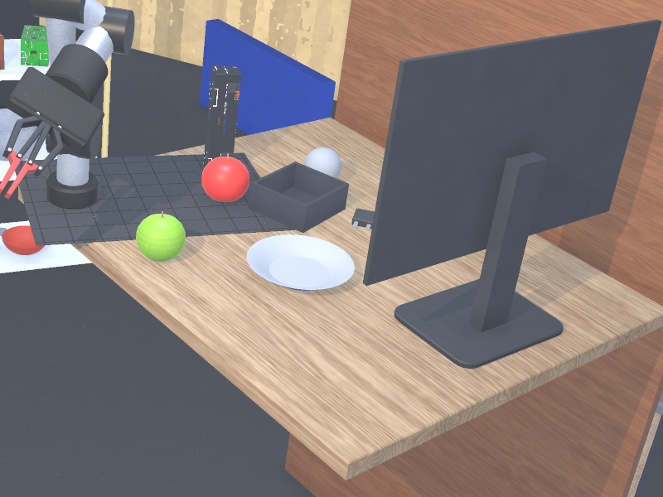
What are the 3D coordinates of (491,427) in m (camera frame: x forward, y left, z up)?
(2.224, -0.312, -0.349)

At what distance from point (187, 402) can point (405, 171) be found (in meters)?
1.698

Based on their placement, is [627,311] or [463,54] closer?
[463,54]

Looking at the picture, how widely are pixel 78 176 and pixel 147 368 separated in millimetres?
1335

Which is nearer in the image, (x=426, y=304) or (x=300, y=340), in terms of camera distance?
(x=300, y=340)

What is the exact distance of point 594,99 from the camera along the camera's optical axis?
5.332ft

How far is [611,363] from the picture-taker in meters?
1.964

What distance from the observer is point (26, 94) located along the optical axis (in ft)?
5.137

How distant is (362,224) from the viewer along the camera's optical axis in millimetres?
1927

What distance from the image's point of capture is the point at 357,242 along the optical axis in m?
1.881

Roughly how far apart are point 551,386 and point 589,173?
0.522 m

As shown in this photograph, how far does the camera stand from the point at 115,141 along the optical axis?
4.326m

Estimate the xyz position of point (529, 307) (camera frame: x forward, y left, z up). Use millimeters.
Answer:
(1749, -304, -91)

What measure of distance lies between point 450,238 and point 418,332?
167 millimetres

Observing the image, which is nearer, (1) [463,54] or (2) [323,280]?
(1) [463,54]

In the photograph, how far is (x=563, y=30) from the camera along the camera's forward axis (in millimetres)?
1876

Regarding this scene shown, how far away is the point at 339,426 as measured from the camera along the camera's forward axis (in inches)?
57.06
